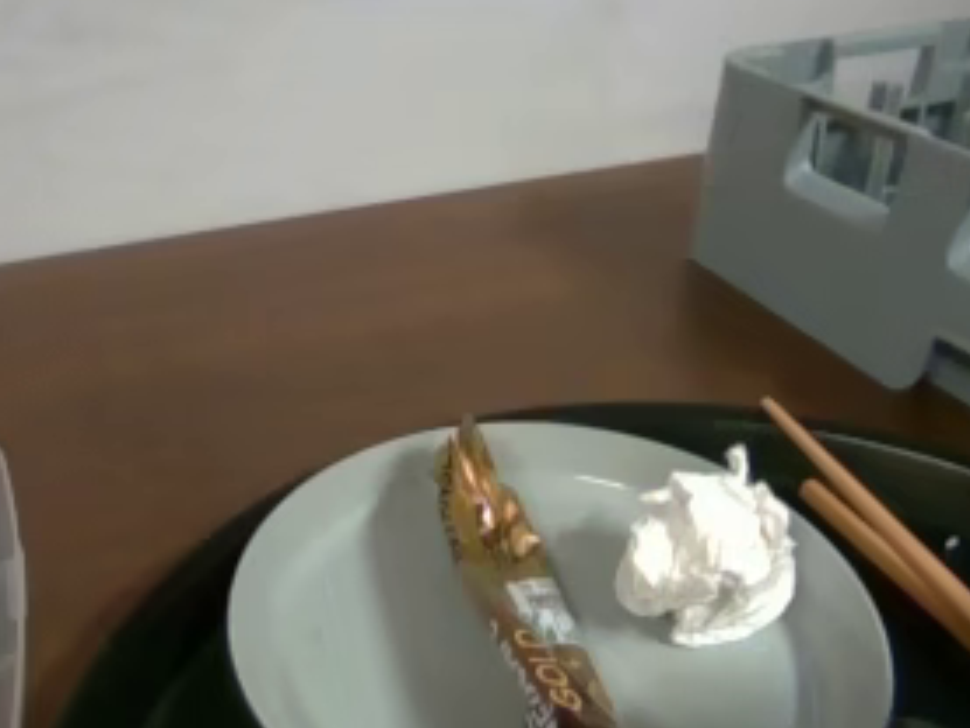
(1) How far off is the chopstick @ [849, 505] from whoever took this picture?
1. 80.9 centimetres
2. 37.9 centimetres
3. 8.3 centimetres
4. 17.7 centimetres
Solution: 2
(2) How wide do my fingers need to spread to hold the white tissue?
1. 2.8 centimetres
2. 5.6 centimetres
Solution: 2
